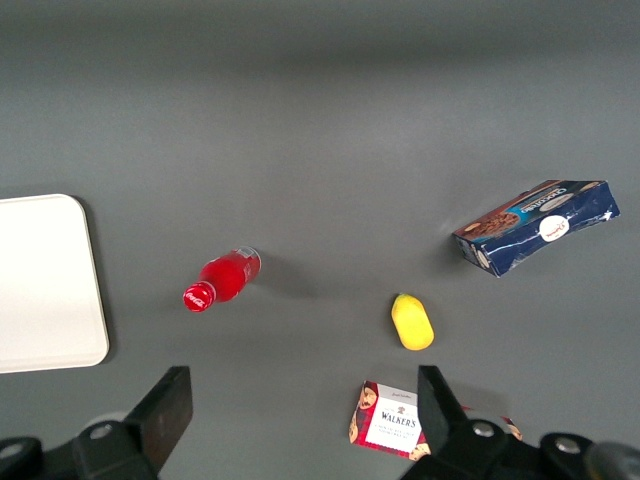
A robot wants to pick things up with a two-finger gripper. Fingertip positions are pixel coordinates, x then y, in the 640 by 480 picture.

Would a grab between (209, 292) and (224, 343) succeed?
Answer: No

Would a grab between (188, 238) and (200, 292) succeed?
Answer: No

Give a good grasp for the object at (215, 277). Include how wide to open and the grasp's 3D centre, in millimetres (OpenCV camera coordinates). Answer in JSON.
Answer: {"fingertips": [[195, 269], [226, 305]], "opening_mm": 51, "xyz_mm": [-124, 51, 419]}

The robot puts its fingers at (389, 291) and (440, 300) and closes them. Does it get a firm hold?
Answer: No

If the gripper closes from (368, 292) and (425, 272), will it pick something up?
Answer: No

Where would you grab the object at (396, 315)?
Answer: [[388, 327], [431, 311]]

